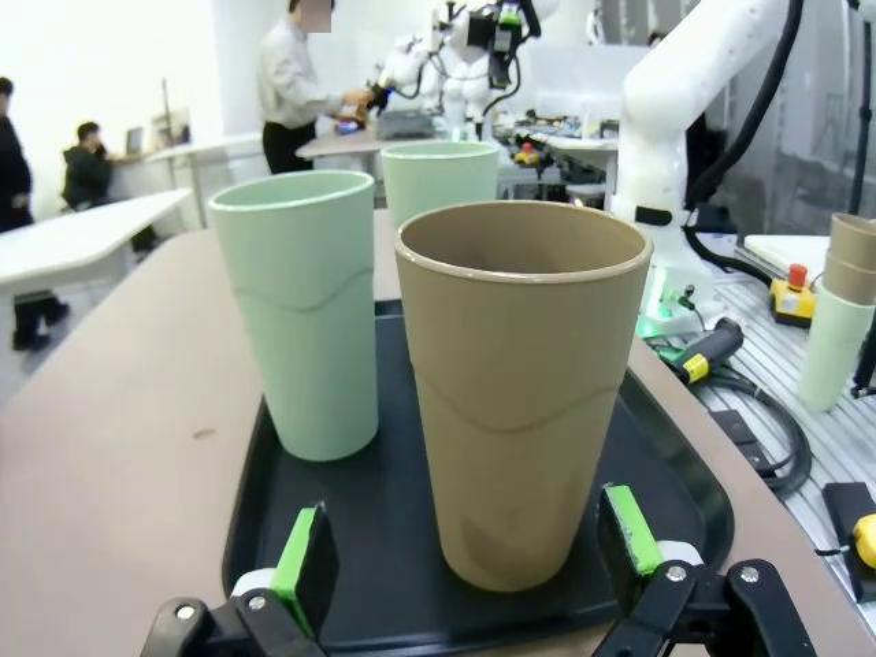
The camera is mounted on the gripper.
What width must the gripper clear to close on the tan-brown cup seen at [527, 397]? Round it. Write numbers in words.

Seven centimetres.

